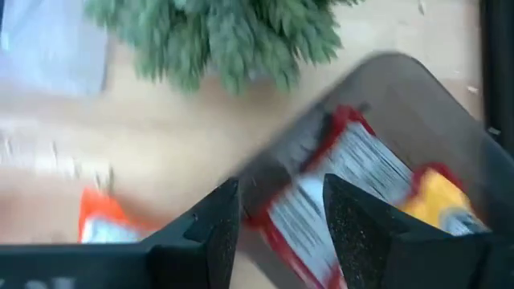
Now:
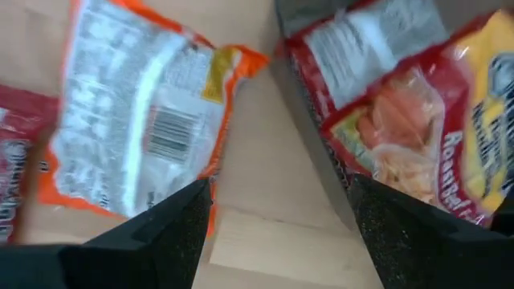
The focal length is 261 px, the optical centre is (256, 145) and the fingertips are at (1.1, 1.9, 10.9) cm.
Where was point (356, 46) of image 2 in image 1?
[314, 213]
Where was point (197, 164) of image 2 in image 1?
out of view
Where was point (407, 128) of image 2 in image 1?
out of view
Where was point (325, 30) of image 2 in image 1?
[283, 201]
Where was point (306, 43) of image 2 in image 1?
[270, 218]
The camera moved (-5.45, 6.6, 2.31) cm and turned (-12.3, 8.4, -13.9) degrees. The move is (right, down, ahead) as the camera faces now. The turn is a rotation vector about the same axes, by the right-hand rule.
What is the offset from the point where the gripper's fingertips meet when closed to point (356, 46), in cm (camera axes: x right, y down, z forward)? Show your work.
Same point in image 1: (314, 213)
Lens distortion: small
Corrected for the turn = (314, 213) rotated by (12.3, -8.4, 13.9) degrees = (263, 162)
Parallax in y = 162 − 46 = 116 px
Pixels from centre = 162 − 145 = 17 px
Depth = (focal length × move down − pixels from centre × move ahead) / parallax = (261 × 6.6 − 17 × 2.31) / 116 = (1722.6 − 39.27) / 116 = 1683.33 / 116 = 14.5 cm
Right of the camera = (x − centre x) × depth / focal length = (356 − 256) × 14.5 / 261 = 5.6 cm
Down from the camera = (y − centre y) × depth / focal length = (46 − 145) × 14.5 / 261 = -5.5 cm
From the fingertips = (right, down, depth) − fingertips = (5.6, -5.5, 14.5) − (1.1, 1.9, 10.9) = (4.5, -7.4, 3.6) cm
If I closed now, would that point be between the fingertips? no
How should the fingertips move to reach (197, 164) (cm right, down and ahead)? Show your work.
Same point in image 1: out of view, so can't triangulate
Estimated depth ≈ 15.5 cm
Right of the camera = (x − centre x) × depth / focal length = (197 − 256) × 15.5 / 261 = -3.5 cm
Down from the camera = (y − centre y) × depth / focal length = (164 − 145) × 15.5 / 261 = 1.1 cm
From the fingertips = (right, down, depth) − fingertips = (-3.5, 1.1, 15.5) − (1.1, 1.9, 10.9) = (-4.6, -0.8, 4.6) cm
If I closed now, would that point be between the fingertips? no
